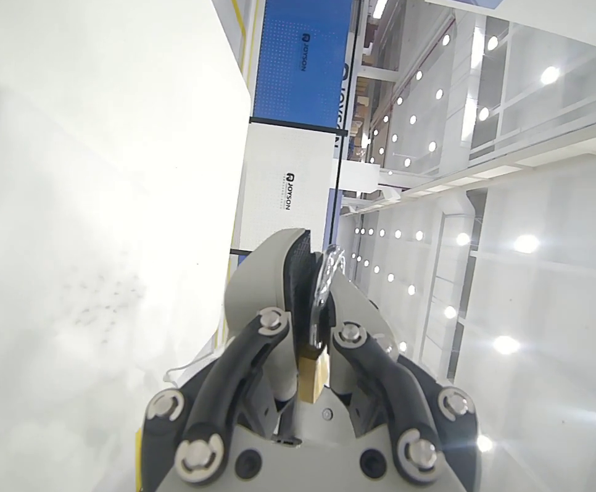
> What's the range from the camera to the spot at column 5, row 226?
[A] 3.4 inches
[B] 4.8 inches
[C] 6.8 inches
C
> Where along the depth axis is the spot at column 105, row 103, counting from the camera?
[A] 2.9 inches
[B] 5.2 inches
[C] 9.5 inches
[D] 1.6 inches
C
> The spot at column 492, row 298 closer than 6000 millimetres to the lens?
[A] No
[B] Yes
B
